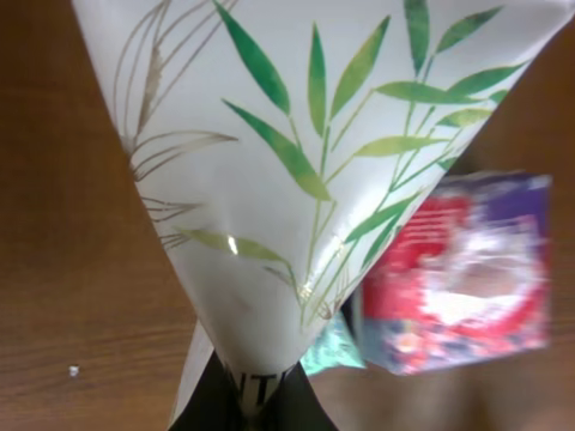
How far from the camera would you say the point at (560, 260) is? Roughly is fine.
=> 363mm or so.
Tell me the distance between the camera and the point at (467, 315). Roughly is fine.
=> It's about 259mm away.
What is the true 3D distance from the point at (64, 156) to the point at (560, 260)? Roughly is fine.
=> Approximately 411mm.
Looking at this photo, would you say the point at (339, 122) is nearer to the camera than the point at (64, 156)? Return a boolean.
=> true
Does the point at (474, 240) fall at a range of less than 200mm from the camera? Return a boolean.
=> false
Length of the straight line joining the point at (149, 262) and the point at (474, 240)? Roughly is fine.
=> Around 209mm.
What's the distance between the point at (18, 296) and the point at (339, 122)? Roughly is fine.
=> The distance is about 249mm.
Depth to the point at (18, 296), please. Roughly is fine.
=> That's 229mm.
